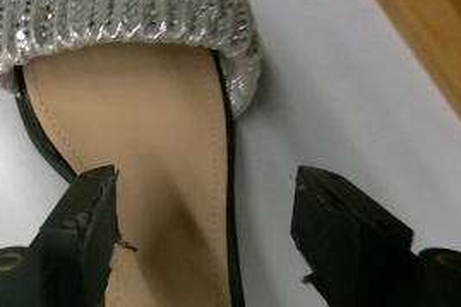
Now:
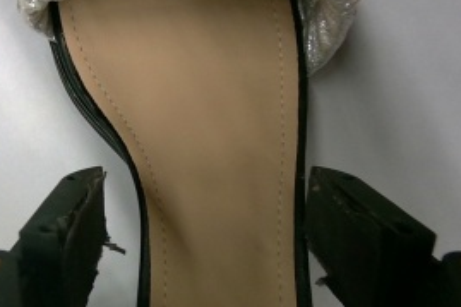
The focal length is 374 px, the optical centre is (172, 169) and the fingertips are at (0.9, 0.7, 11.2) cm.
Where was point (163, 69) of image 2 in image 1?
[112, 117]
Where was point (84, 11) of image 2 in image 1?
[45, 72]
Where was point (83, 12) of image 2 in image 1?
[43, 73]
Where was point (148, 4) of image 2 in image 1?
[96, 66]
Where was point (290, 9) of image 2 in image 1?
[214, 66]
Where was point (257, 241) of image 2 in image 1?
[195, 256]
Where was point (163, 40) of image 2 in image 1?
[112, 93]
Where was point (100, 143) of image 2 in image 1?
[60, 183]
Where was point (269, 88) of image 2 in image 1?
[201, 129]
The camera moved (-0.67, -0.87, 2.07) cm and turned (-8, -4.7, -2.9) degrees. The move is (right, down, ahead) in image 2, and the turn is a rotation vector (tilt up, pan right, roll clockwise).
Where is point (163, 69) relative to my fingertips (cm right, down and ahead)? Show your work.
Same point in image 1: (112, 117)
Lens distortion: small
Corrected for the turn = (112, 117) rotated by (8, 4.7, 2.9) degrees = (146, 61)
Shift in x = 146 - 163 = -17 px
Pixels from centre = 146 - 172 = -26 px
Depth = (focal length * move right - pixels from centre * move ahead) / shift = (374 * (-0.67) - (-26) * 2.07) / (-17) = (-250.58 - (-53.82)) / (-17) = -196.76 / (-17) = 11.6 cm
Right of the camera = (x - centre x) * depth / focal length = (163 - 172) * 11.6 / 374 = -0.3 cm
Down from the camera = (y - centre y) * depth / focal length = (69 - 169) * 11.6 / 374 = -3.1 cm
Offset = (right, down, depth) - fingertips = (-0.3, -3.1, 11.6) - (0.9, 0.7, 11.2) = (-1.2, -3.8, 0.4) cm
If I closed now, would that point be between the fingertips? no
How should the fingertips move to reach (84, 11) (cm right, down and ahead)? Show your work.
Same point in image 1: (45, 72)
Lens distortion: small
Corrected for the turn = (45, 72) rotated by (8, 4.7, 2.9) degrees = (80, 11)
Shift in x = 80 - 84 = -4 px, too small to triangulate
Depth by eye: about 12.0 cm
Right of the camera = (x - centre x) * depth / focal length = (84 - 172) * 12.0 / 374 = -2.8 cm
Down from the camera = (y - centre y) * depth / focal length = (11 - 169) * 12.0 / 374 = -5.1 cm
Offset = (right, down, depth) - fingertips = (-2.8, -5.1, 12.0) - (0.9, 0.7, 11.2) = (-3.7, -5.8, 0.8) cm
If I closed now, would that point be between the fingertips? no
